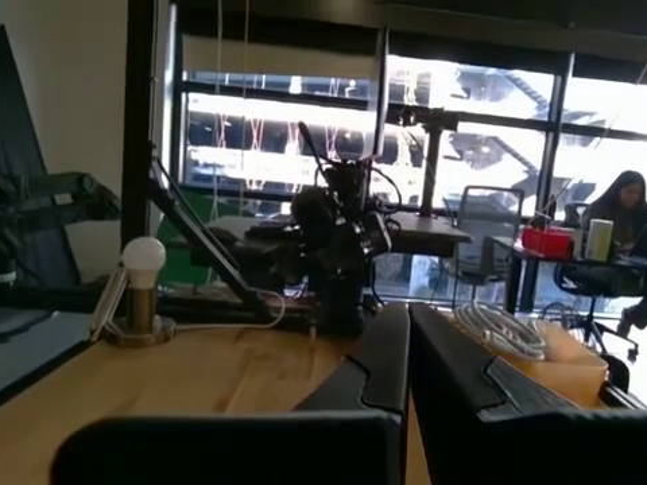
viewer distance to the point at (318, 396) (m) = 0.063
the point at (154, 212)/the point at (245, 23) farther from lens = point at (245, 23)
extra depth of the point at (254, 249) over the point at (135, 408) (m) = 0.642
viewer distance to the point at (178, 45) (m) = 3.460
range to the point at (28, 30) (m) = 3.112
